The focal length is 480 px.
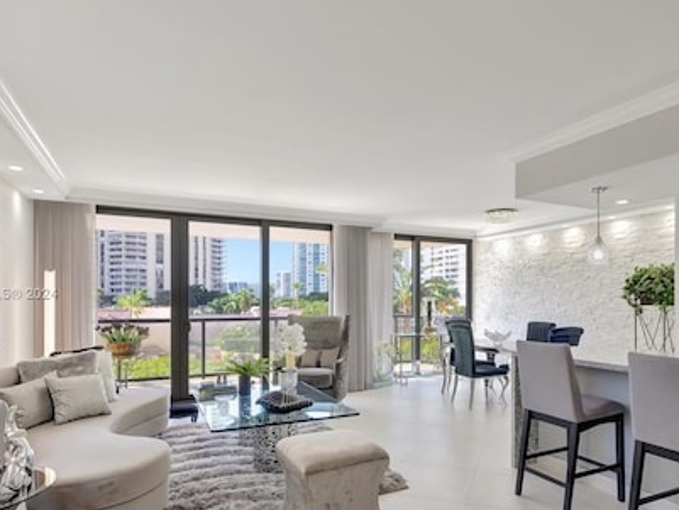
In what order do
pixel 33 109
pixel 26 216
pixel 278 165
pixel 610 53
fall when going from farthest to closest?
pixel 26 216, pixel 278 165, pixel 33 109, pixel 610 53

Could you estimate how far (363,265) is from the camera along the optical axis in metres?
7.08

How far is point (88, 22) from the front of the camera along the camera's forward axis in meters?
2.30

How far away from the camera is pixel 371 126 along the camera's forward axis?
134 inches

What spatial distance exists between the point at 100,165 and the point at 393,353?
4.74 m

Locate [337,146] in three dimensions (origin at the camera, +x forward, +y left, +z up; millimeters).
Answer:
(3883, -6, 837)

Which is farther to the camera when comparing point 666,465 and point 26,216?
point 26,216

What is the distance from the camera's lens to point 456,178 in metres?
4.72

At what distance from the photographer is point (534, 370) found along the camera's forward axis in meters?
3.03

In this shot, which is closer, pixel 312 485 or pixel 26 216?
pixel 312 485

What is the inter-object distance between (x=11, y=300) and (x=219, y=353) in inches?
93.4

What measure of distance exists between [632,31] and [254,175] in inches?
136

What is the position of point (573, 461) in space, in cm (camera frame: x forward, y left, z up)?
(267, -140, -123)

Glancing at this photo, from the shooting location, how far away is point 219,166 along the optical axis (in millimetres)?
4565

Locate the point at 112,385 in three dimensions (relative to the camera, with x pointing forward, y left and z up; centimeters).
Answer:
(415, 188, -111)

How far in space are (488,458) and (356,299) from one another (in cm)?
356

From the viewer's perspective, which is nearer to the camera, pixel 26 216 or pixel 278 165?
pixel 278 165

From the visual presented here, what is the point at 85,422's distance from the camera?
3408 mm

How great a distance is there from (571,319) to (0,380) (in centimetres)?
634

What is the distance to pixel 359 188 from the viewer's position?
5310 mm

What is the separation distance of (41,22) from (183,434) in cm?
343

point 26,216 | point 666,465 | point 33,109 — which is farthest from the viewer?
point 26,216

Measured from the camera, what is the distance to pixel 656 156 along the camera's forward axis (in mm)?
2766
